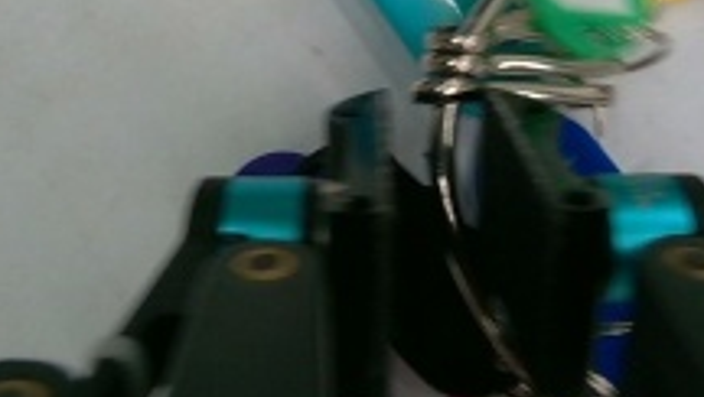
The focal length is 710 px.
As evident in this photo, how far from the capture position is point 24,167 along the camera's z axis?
0.405ft

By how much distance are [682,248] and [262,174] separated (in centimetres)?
6.5

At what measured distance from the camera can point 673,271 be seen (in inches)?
2.73

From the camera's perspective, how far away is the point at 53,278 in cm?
12.3

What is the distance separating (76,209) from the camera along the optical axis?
0.123 m

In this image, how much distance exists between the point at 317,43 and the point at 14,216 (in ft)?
0.198

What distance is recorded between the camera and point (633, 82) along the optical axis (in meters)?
0.127

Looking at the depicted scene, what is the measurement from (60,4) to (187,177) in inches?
1.55

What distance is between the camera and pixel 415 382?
0.091 metres

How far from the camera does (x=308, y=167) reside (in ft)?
0.353

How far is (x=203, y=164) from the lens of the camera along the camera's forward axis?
12.4 centimetres

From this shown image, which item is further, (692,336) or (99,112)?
(99,112)

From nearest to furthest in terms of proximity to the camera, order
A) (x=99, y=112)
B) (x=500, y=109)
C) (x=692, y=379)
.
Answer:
(x=692, y=379) → (x=500, y=109) → (x=99, y=112)

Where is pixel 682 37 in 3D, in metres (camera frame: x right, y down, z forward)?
(0.061, -0.030, 0.128)

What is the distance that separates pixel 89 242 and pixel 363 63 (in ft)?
0.186

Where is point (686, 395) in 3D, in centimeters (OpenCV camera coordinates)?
(2.8, 1.6, 6.1)

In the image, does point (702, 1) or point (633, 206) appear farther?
point (702, 1)

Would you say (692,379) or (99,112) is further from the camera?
(99,112)

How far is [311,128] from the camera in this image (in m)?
0.125

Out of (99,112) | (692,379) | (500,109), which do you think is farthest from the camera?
(99,112)

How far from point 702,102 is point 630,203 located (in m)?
0.061

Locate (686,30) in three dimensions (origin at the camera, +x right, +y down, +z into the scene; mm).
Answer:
(62, -31, 128)
